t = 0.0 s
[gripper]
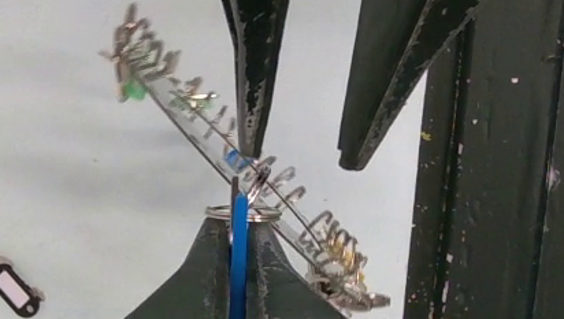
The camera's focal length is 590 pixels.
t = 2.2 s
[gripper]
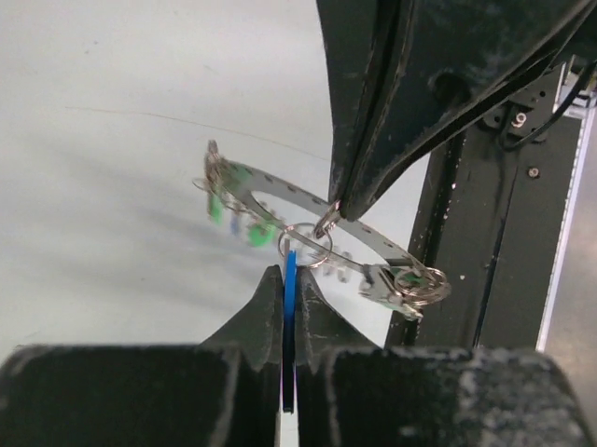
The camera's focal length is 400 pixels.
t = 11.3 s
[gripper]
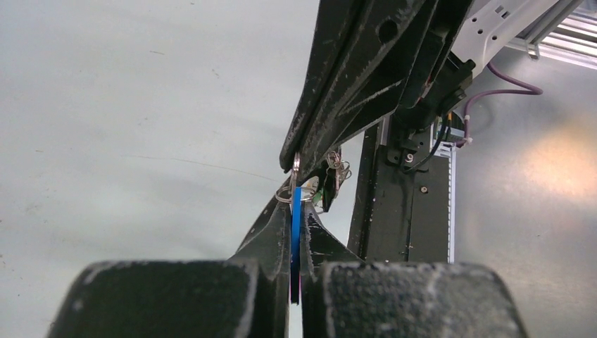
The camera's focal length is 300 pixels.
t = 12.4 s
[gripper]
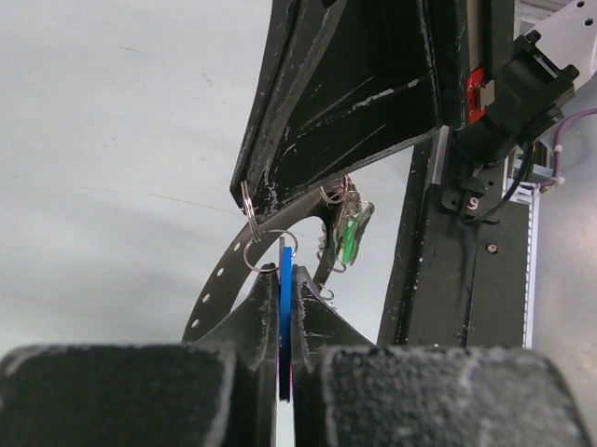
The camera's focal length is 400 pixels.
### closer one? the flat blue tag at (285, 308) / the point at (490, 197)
the flat blue tag at (285, 308)

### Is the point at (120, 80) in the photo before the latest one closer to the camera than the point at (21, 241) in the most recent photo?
no

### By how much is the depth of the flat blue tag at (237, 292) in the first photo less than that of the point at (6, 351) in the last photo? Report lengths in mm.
273 mm

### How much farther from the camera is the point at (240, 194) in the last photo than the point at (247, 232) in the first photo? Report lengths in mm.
25 mm

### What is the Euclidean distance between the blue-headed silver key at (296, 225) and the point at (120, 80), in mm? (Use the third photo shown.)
around 524 mm

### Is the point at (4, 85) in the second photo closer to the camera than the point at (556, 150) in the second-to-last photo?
yes

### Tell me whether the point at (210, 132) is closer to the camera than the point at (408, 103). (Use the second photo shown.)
no

